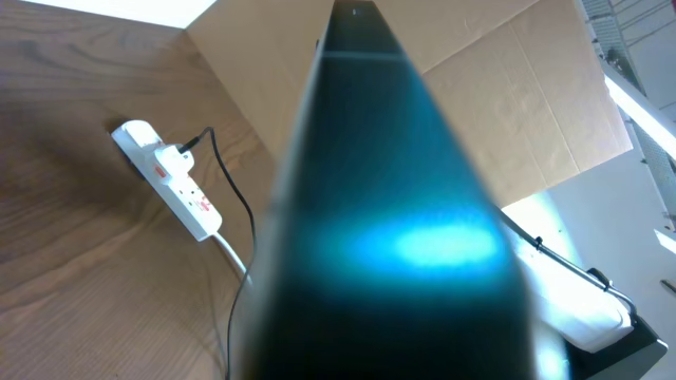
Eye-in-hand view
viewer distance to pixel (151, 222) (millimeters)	476
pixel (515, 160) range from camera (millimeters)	837
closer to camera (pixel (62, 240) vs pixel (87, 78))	pixel (62, 240)
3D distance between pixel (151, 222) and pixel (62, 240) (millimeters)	118
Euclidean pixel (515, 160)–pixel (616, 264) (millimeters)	3515
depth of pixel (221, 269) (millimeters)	552
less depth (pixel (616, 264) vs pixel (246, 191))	pixel (246, 191)
